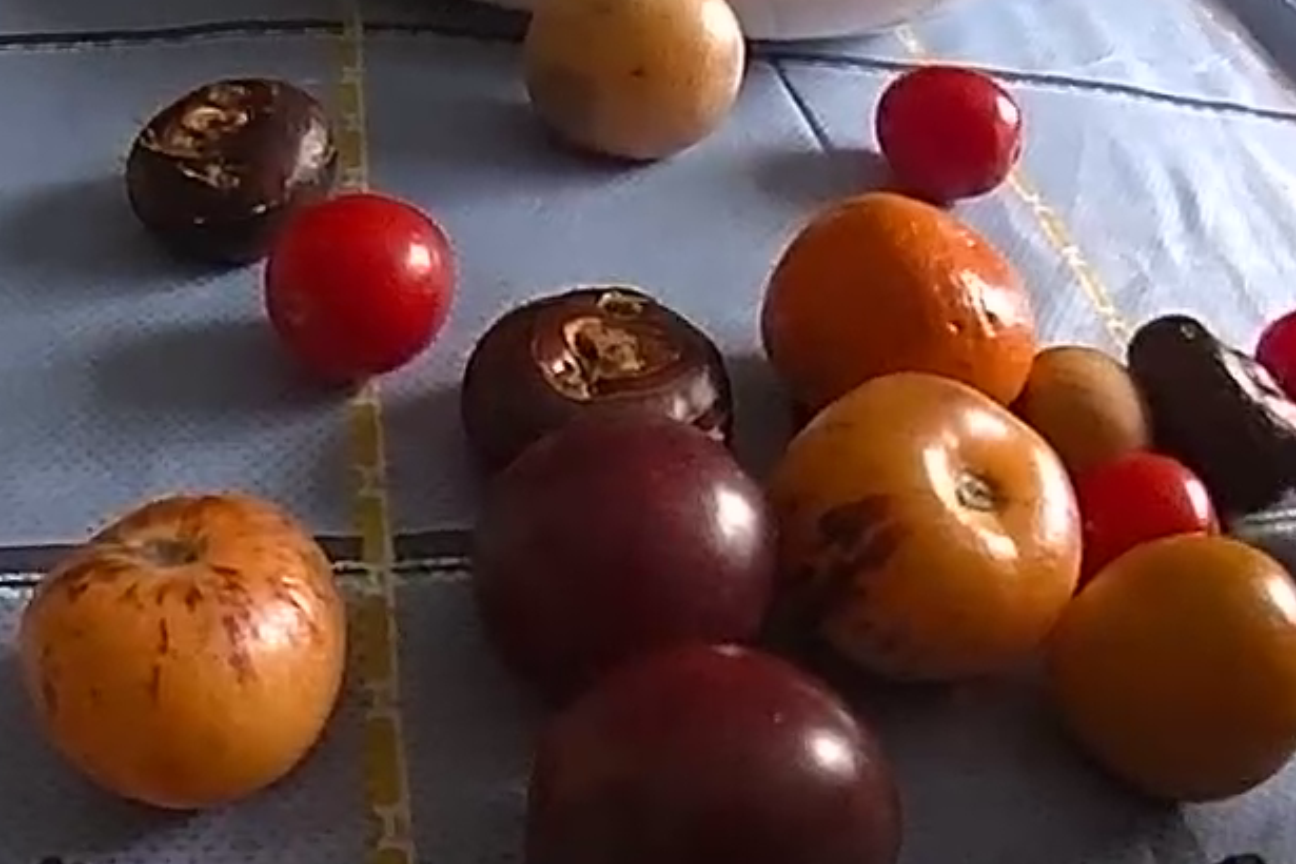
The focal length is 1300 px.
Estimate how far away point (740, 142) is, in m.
0.286
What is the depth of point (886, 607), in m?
0.165
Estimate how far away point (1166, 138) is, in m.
0.343
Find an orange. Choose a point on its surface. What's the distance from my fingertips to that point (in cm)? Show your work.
Where the fingertips would meet: pixel (646, 853), depth ≈ 13.1 cm
Orange: pixel (884, 281), depth ≈ 19.8 cm
Ahead = object depth − fingertip depth = 19.8 − 13.1 = 6.7 cm
Right of the fingertips ≈ 3.7 cm
Down from the fingertips ≈ -7.1 cm
Total distance = √(ahead² + right² + down²) = √(6.7² + 3.7² + (-7.1)²) = 10.4 cm
